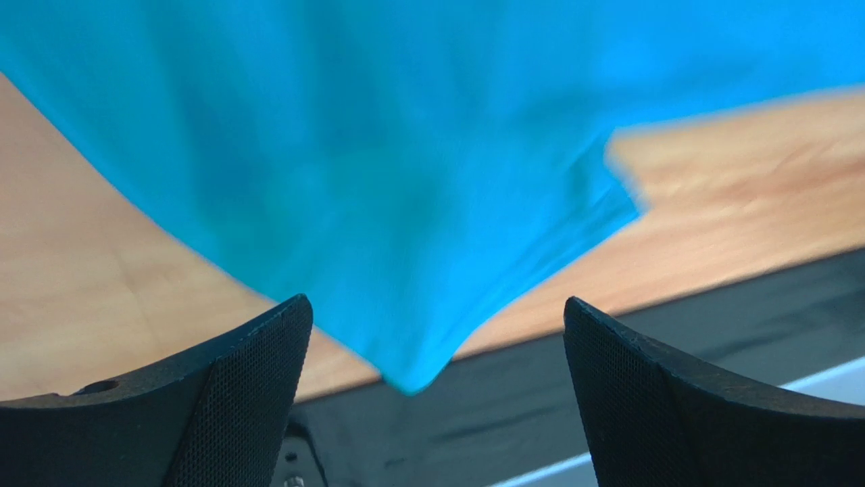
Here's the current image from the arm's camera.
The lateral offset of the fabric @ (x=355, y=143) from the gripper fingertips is 3 centimetres to the left.
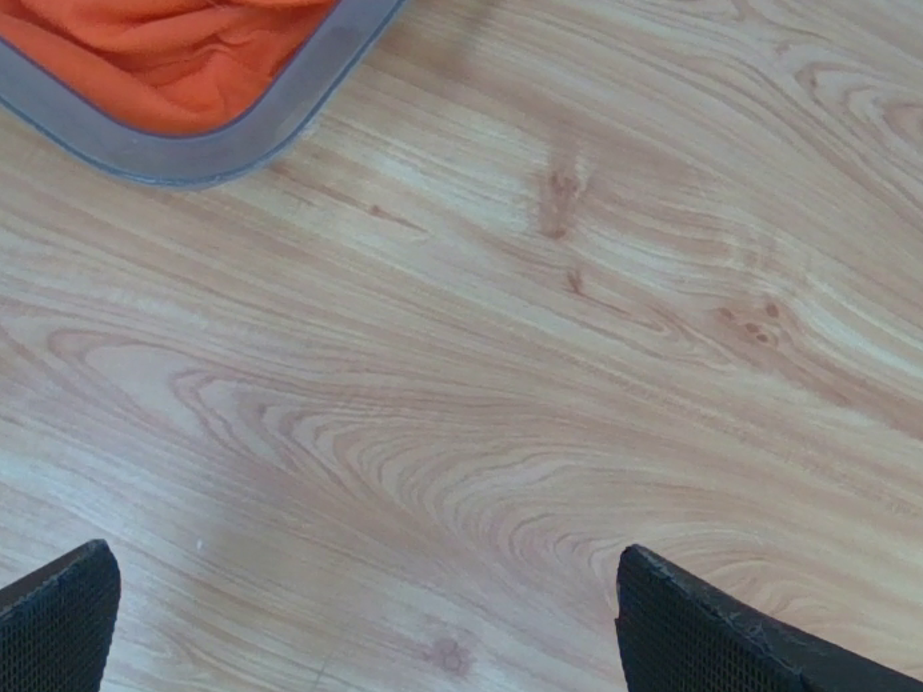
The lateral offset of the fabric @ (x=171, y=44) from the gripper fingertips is 6 centimetres to the left.
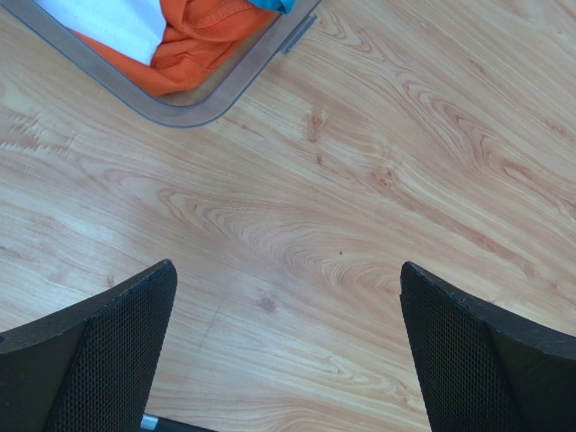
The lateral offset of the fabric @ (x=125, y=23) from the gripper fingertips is 11 centimetres to the left.
